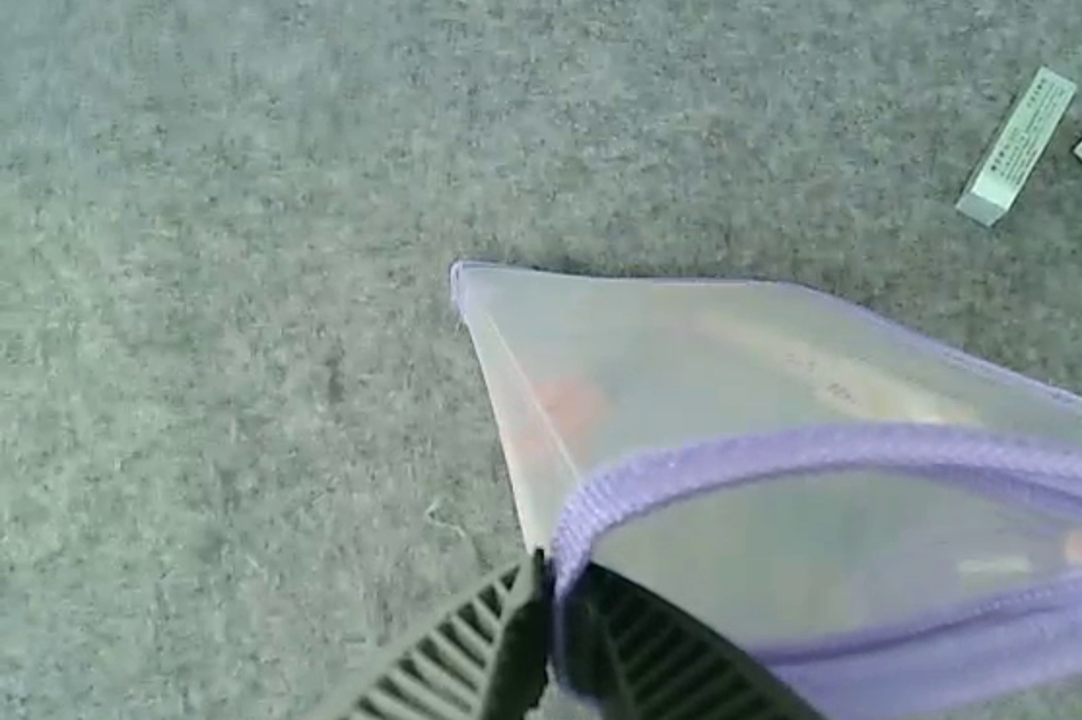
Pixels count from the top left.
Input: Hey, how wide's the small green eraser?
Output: About 1.8 centimeters
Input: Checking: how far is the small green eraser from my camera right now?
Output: About 33.3 centimeters
